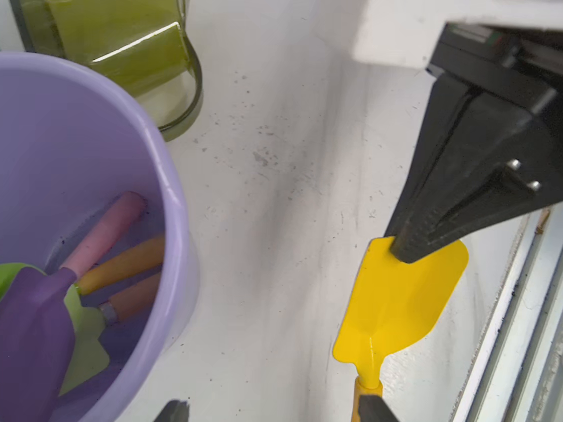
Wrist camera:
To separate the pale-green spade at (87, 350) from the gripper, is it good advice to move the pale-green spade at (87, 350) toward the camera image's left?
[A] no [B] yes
[B]
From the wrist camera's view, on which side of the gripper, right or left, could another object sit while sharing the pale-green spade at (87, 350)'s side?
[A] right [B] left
[B]
